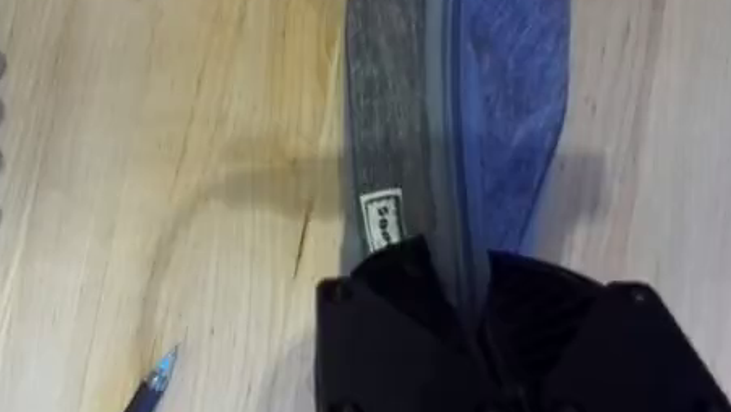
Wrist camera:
Q1. Could you figure out which of the surface at (109,315) and the surface at (470,151) is farther away?
A: the surface at (109,315) B: the surface at (470,151)
A1. A

Q2. Distance from camera to the surface at (59,133): does it exceed 0.5 metres?
A: No B: Yes
A2. A

Q3. Range to the surface at (78,20)?
A: 0.287 metres B: 0.134 metres
A3. A

Q4. For this image, determine the depth of the surface at (252,5).
A: 0.281 metres B: 0.190 metres C: 0.415 metres
A4. A

Q5. please estimate depth for the surface at (51,320)
A: 0.272 metres B: 0.388 metres C: 0.191 metres
A5. A

